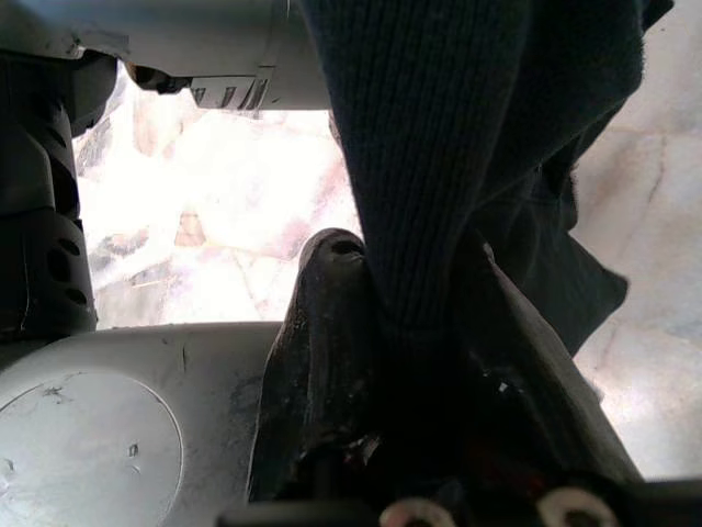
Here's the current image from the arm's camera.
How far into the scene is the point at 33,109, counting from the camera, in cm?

about 20.7 centimetres

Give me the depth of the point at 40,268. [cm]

about 17.7 centimetres

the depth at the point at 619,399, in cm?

about 59.6 centimetres

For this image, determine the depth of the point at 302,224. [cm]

about 85.9 centimetres

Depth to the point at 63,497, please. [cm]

about 12.6 centimetres

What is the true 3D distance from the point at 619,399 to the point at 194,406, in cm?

about 62.4 centimetres

